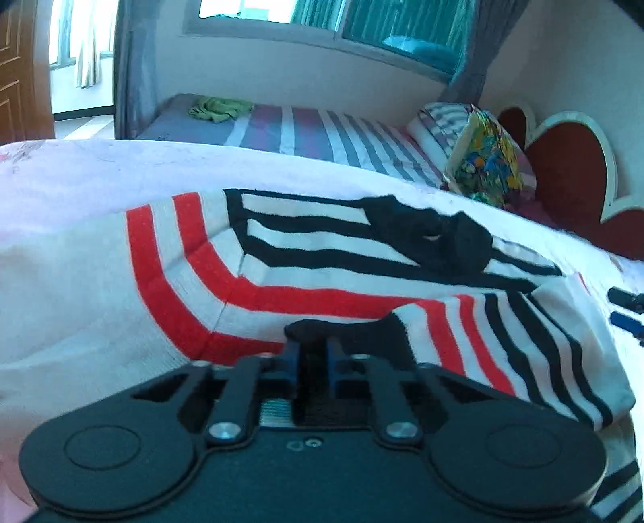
Operator: I want to know how far the point at (188, 151) is from the camera. Report lengths in m.
Robot: 0.289 m
Operator: Depth check: which is nearer the camera, the point at (394, 236) or the point at (497, 81)?
Robot: the point at (394, 236)
Operator: Work out how far the point at (117, 127) is from the camera's viewpoint. Report lengths in m.
Robot: 1.211 m
Operator: Is the distance from the camera to the point at (177, 47) smaller than the distance from the camera to the point at (516, 248)? True or false?
Robot: false
Operator: What distance is there between the point at (262, 86) and the point at (177, 47)? Report lengths in m.
Robot: 0.545 m
Operator: Can you estimate how far the point at (394, 236) is from the point at (516, 248)? Report lengths in m.
Robot: 0.177 m
Operator: Report the depth value at the point at (262, 86). Report lengths in m.
Robot: 1.347 m
